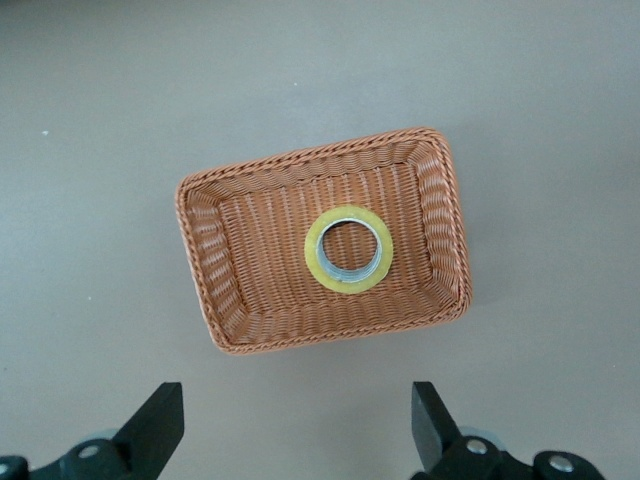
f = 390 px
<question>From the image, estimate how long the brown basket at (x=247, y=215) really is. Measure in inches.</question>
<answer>approx. 13.3 inches</answer>
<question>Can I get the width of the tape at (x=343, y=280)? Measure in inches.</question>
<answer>approx. 4.4 inches</answer>
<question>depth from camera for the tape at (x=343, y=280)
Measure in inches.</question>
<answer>approx. 19.8 inches</answer>
